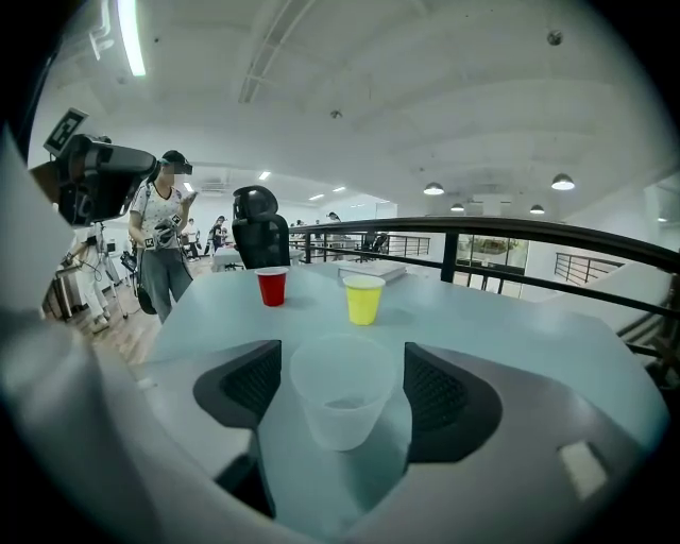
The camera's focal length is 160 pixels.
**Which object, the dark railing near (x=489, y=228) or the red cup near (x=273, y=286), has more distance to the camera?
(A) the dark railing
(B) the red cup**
(A) the dark railing

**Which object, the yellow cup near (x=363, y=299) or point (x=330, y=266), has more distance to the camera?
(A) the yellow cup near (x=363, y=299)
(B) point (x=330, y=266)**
(B) point (x=330, y=266)

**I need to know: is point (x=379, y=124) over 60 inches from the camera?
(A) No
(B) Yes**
(B) Yes

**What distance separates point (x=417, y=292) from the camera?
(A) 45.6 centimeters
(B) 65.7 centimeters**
(A) 45.6 centimeters

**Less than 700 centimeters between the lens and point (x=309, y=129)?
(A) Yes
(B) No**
(A) Yes

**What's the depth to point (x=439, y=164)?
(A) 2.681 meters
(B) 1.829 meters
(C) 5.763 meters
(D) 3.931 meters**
(D) 3.931 meters

